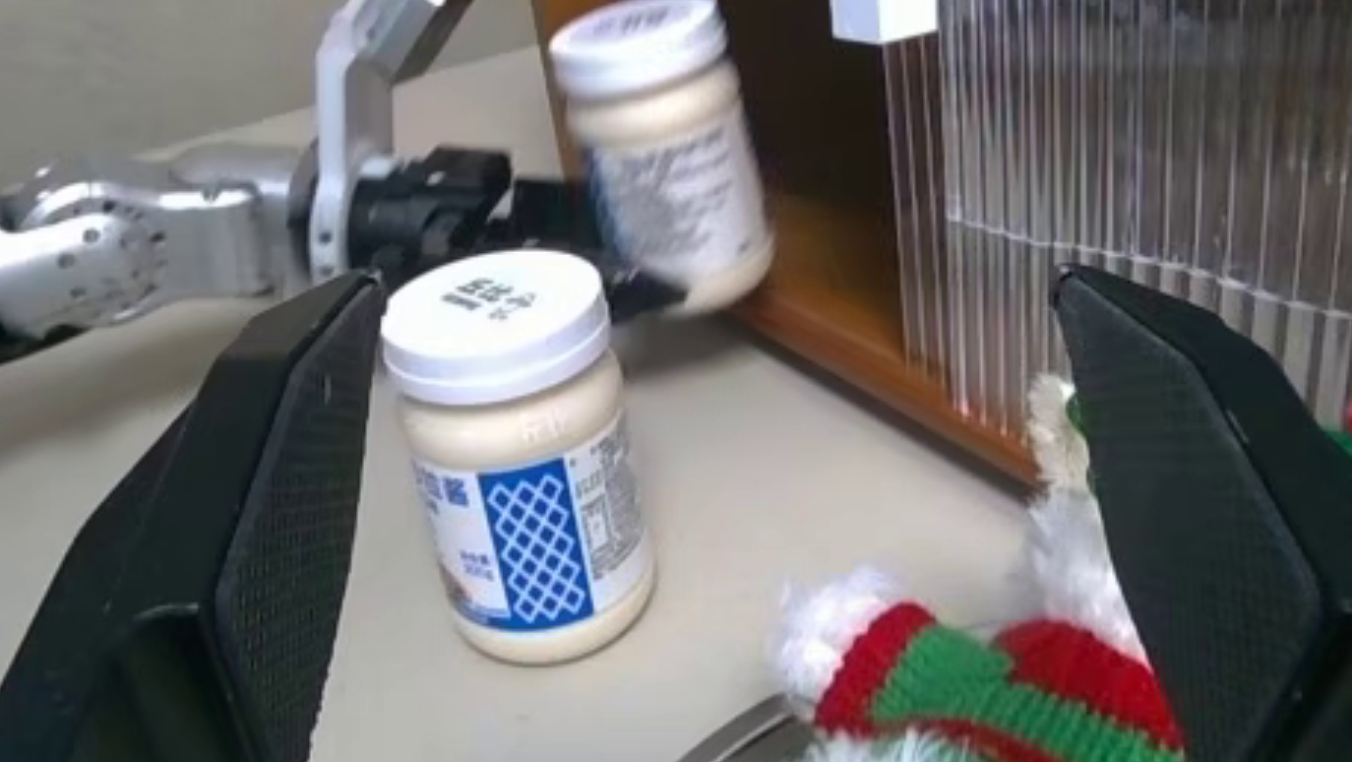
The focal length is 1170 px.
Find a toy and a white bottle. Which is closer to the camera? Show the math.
Toy: pixel (1037, 716), depth ≈ 18.1 cm
White bottle: pixel (506, 373), depth ≈ 27.3 cm
Depths: 18.1 < 27.3
Answer: toy
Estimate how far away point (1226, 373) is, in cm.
8.4
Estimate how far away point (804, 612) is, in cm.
22.7
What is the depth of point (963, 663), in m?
0.20
